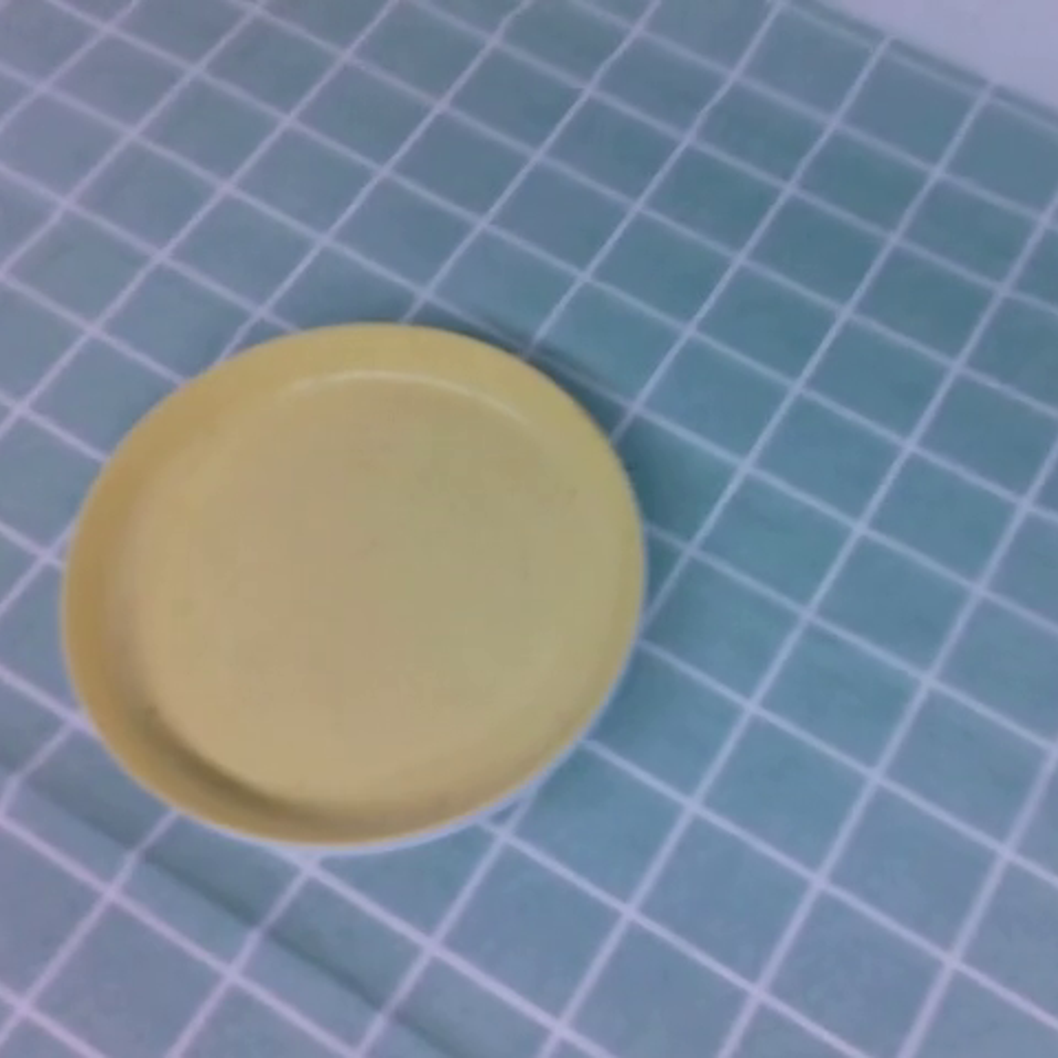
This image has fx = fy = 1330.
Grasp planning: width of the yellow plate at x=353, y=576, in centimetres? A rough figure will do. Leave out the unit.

19

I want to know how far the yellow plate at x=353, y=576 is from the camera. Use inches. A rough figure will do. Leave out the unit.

18

